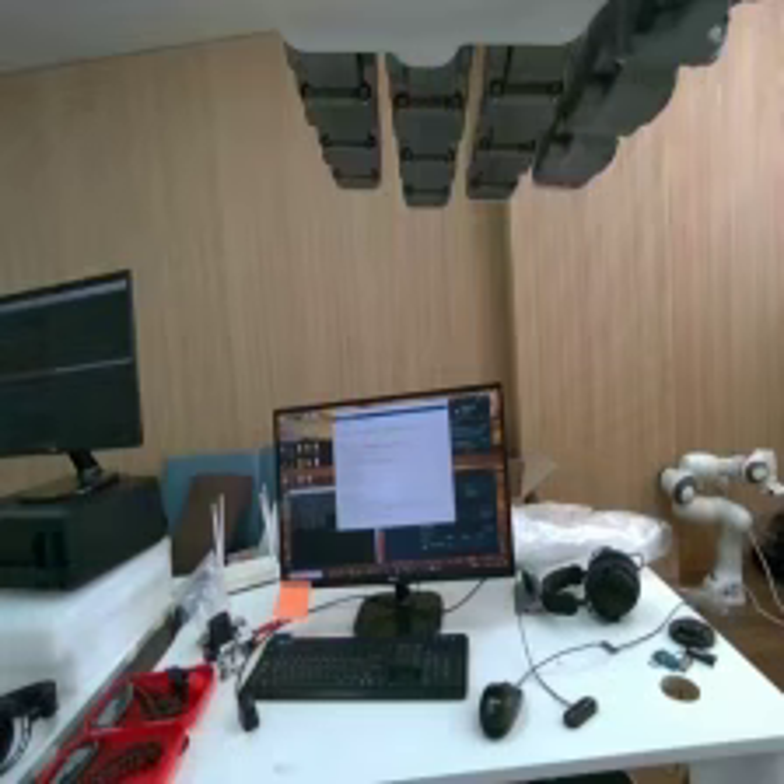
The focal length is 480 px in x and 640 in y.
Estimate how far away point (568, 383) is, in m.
2.605
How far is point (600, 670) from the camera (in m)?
0.883
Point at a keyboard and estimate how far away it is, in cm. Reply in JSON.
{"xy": [288, 666], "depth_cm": 98.0}
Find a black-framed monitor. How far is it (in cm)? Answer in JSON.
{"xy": [400, 491], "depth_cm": 109.2}
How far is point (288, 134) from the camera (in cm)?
277.5
